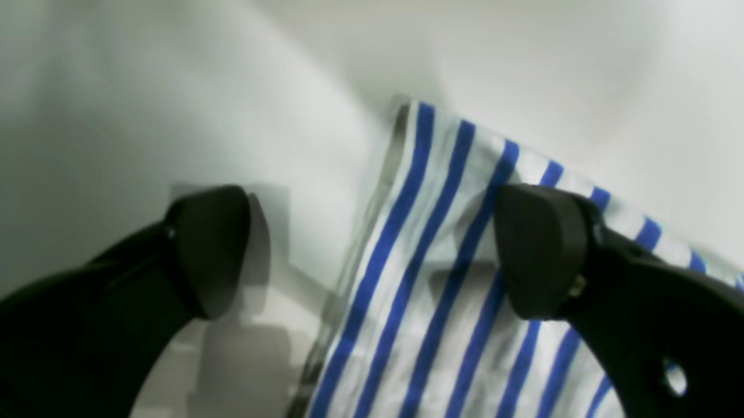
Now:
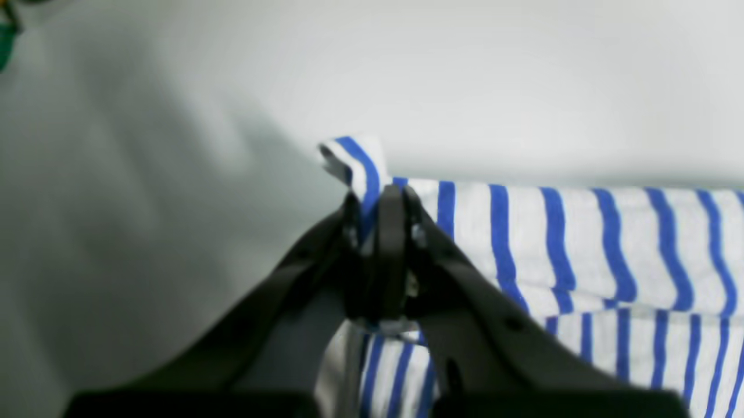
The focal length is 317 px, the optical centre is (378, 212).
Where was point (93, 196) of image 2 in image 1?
out of view
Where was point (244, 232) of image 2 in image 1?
out of view
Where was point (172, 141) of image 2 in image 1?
out of view
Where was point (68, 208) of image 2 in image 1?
out of view
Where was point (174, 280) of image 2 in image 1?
out of view
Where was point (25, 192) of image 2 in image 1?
out of view
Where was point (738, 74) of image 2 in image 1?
out of view
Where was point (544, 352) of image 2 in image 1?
on the gripper
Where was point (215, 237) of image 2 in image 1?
out of view
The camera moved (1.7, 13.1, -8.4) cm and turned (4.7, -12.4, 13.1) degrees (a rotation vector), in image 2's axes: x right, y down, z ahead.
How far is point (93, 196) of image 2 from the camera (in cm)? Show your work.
In image 1: out of view, so can't triangulate
Estimated depth ~ 25.7 cm
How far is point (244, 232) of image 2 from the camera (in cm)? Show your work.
In image 1: out of view, so can't triangulate
Estimated depth ~ 21.9 cm
